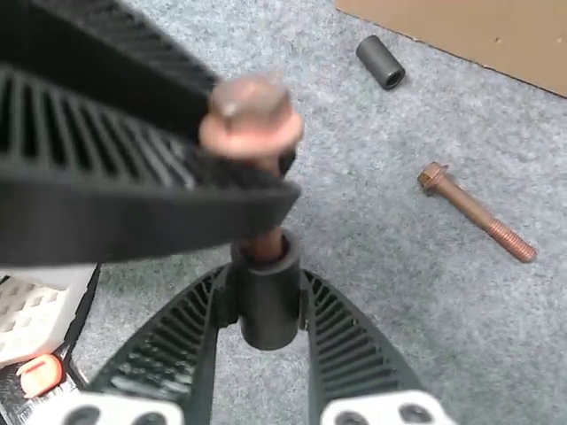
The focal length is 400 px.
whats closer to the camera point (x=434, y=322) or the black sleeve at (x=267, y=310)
The black sleeve at (x=267, y=310)
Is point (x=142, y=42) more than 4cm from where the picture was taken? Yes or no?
Yes
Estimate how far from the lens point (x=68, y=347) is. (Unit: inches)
8.5in
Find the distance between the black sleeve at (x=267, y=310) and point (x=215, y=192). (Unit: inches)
2.2in
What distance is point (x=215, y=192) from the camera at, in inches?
2.6in
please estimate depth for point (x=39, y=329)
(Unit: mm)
199mm
